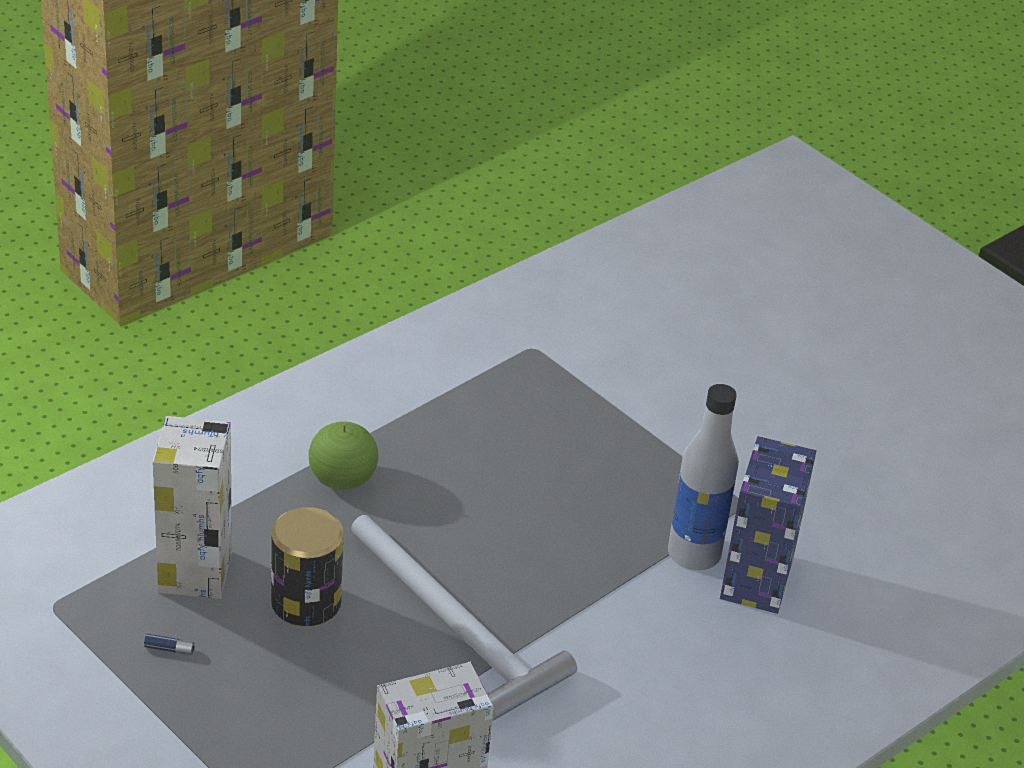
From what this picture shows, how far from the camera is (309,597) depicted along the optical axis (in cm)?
233.5

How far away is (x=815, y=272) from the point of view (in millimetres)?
2906

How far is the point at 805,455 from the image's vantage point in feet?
7.844

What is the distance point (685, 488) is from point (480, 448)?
11.54 inches

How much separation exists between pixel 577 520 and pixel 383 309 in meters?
1.559

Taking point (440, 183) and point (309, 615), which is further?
point (440, 183)

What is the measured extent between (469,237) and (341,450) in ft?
5.771

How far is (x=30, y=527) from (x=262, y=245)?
1.661 metres

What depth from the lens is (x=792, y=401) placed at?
270.7 centimetres

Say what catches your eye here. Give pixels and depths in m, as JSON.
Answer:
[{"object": "bottle", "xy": [706, 486], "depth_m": 2.393}, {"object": "can", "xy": [306, 566], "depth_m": 2.305}]

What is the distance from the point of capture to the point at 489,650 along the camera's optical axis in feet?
7.648

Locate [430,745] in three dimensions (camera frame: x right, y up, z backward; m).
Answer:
(-0.075, -0.334, -2.086)

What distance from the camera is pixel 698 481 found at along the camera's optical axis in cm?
239.3

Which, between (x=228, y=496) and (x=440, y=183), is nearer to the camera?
(x=228, y=496)

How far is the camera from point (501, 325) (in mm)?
2777

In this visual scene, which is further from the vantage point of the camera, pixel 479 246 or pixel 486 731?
pixel 479 246

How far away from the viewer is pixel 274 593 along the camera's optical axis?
2358 millimetres

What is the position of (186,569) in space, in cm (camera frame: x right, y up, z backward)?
(-34.1, -19.4, -236.4)
